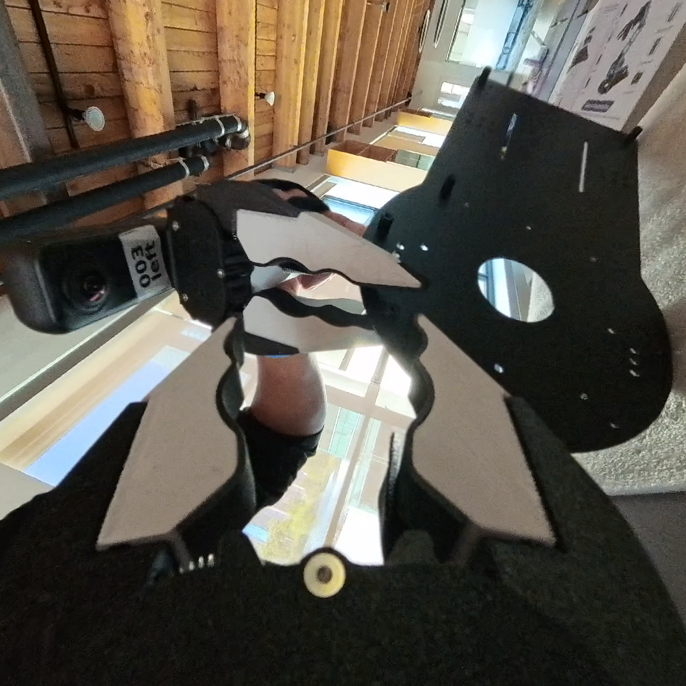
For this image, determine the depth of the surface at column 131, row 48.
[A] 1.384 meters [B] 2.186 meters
B
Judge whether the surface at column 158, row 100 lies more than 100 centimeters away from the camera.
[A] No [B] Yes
B
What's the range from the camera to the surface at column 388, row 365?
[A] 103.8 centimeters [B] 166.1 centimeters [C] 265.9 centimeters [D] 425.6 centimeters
C
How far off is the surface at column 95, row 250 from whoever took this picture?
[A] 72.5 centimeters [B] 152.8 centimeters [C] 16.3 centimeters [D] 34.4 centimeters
C
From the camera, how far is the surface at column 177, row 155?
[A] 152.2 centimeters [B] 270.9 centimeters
B
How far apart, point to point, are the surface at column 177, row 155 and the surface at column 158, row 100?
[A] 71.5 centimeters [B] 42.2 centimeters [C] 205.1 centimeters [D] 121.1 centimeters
B
